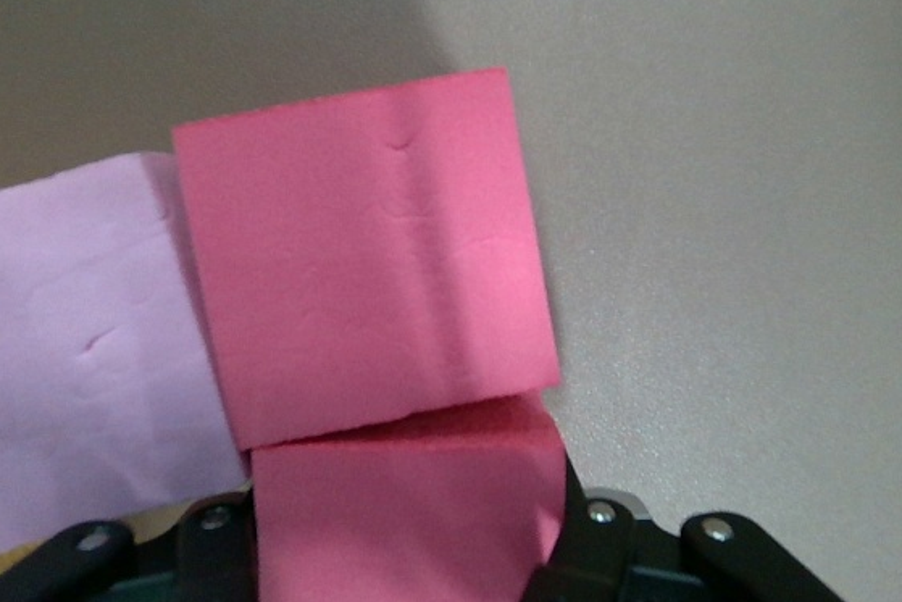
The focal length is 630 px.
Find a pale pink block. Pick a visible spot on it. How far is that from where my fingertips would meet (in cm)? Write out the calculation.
Where the fingertips would meet: pixel (425, 451), depth: about 16.4 cm
Pale pink block: pixel (363, 225), depth: about 11.1 cm
Forward = object depth - fingertip depth = 11.1 - 16.4 = -5.3 cm
Right of the fingertips: about -0.7 cm
Down from the fingertips: about -5.9 cm
Total distance = sqrt(forward^2 + right^2 + down^2) = sqrt((-5.3)^2 + (-0.7)^2 + (-5.9)^2) = 8.0 cm
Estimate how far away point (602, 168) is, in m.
0.17
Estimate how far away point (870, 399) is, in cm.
18.0
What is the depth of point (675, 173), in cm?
17.4
